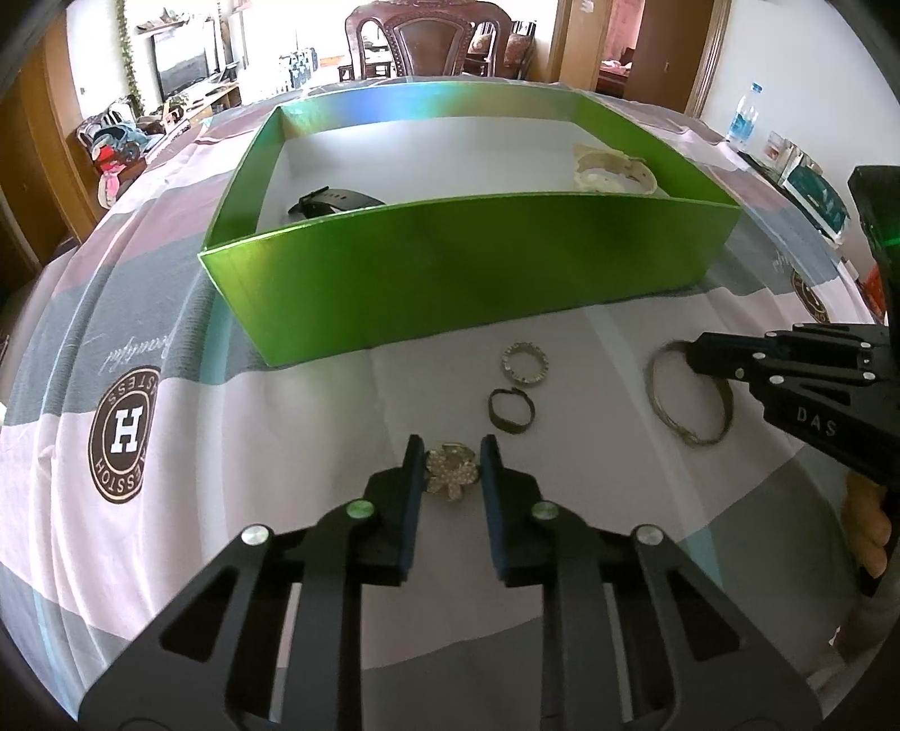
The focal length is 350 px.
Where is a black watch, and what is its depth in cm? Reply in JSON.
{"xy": [332, 201], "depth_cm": 17.1}
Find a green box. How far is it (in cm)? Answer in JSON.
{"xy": [450, 265], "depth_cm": 13.0}
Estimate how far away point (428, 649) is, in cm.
9.0
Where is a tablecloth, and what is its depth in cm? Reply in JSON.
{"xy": [225, 450], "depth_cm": 12.6}
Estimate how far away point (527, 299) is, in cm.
16.2
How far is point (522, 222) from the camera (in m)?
0.12
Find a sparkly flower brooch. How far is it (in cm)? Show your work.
Pixel: (450, 472)
Edges: (451, 442), (453, 501)
Size in pixels = sqrt((453 - 451)**2 + (501 - 442)**2) = 59 px
Physical size ~ 2.3 cm
Depth = focal length * physical size / size in pixels = 350 * 2.3 / 59 = 13.6 cm
